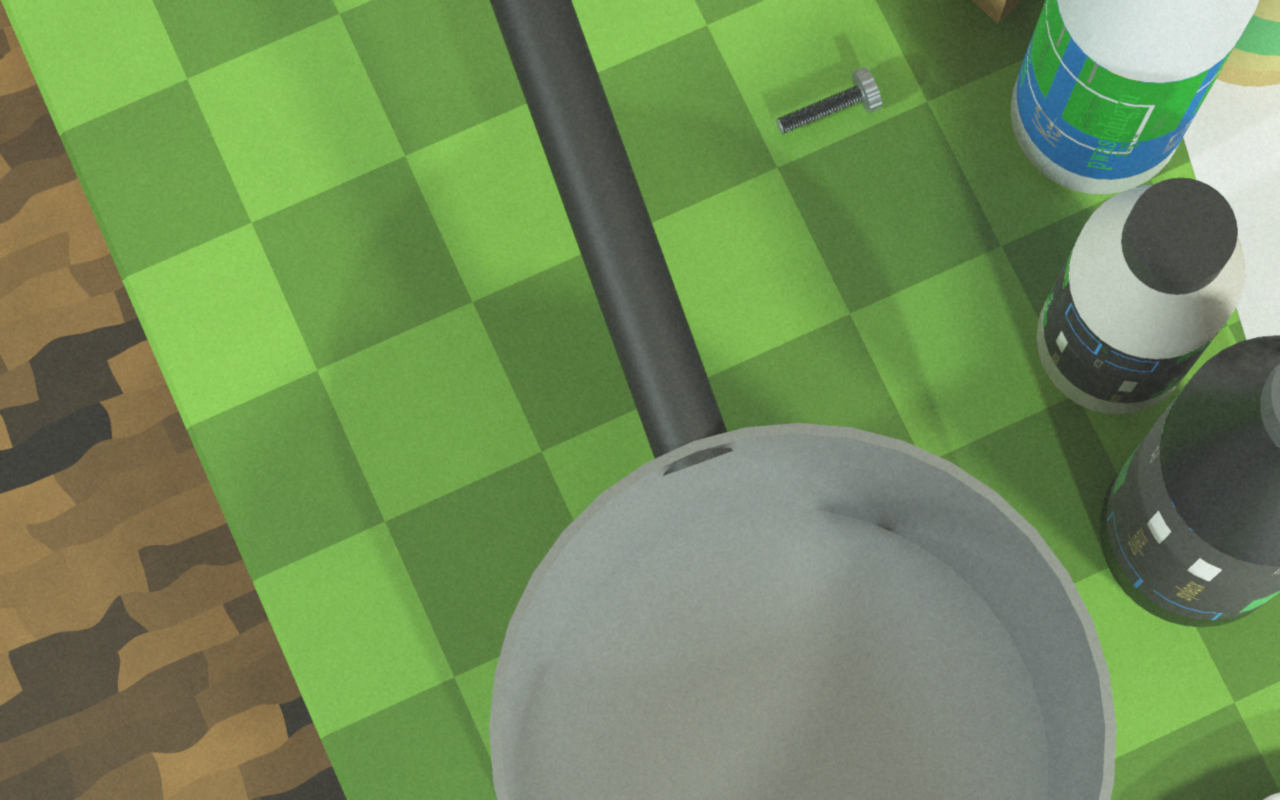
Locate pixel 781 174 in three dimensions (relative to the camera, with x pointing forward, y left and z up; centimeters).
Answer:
(90.3, -4.5, 7.2)

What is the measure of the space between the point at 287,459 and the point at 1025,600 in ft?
0.765

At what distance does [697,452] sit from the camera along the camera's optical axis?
785mm

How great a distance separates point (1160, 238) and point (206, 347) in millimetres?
303

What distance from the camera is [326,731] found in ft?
2.826

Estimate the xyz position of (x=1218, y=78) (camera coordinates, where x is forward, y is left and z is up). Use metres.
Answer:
(0.909, -0.186, 0.103)

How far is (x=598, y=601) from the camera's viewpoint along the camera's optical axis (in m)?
0.867

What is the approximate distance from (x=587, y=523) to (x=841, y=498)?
4.10 inches

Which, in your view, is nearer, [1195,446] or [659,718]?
[1195,446]

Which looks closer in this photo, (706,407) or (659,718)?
(706,407)

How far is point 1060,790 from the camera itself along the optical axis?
830 millimetres

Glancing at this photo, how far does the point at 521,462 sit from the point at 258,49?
16.2cm

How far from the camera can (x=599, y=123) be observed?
0.791m

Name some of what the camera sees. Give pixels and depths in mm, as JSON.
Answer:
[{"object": "bottle", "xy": [1142, 295], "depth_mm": 792}]

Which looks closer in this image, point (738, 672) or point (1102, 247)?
point (1102, 247)

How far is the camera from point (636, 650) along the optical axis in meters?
0.863

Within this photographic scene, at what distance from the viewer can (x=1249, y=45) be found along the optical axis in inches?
34.53

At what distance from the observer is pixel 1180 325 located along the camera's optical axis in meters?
0.799
